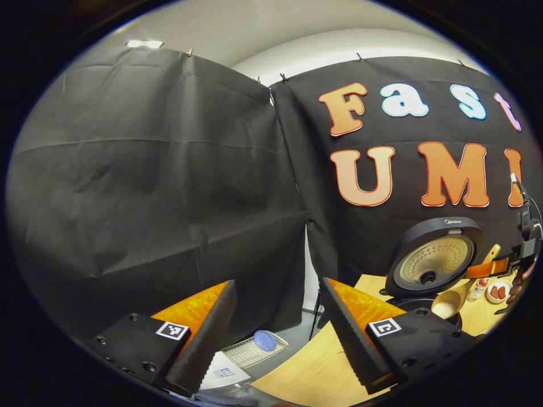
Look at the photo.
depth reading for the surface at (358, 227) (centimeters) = 87.7
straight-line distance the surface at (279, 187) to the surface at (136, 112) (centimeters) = 77.5
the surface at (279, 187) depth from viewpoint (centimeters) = 95.3
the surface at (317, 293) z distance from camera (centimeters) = 117.7
